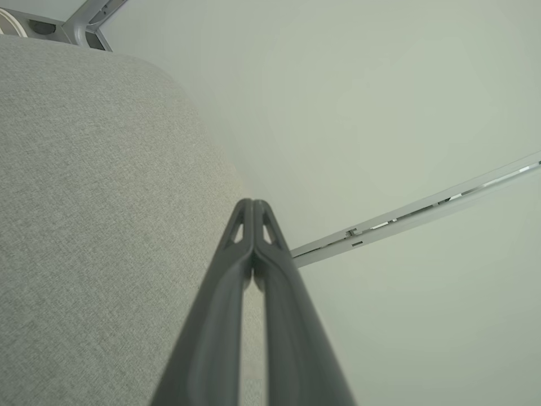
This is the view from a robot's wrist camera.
Say the depth of pixel 262,137. In inches, please. Number only.
=> 34.1
Can you tell how far pixel 464,219 is from the camera, in inches? Number only.
=> 34.4
I need to know which of pixel 218,167 and pixel 401,20 is farther from the camera.
=> pixel 401,20
So how far is pixel 218,167 from pixel 182,121, in inches? Number only.
=> 3.8
Compute the depth of pixel 182,121 in camera coordinates. In inches, please. Number only.
=> 16.5
